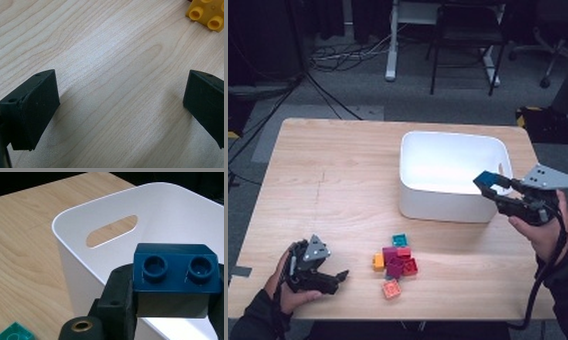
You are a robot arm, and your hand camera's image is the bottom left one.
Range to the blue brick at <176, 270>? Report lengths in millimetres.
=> That's 87 mm.
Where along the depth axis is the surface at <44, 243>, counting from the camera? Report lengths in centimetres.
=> Estimated at 46.1 cm.
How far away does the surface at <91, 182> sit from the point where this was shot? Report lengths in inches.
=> I'd estimate 25.8 in.
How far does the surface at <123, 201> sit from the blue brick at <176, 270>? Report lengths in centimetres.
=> Looks like 22.6 cm.
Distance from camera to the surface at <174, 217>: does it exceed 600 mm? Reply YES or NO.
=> NO
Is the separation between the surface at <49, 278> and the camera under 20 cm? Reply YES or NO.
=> NO
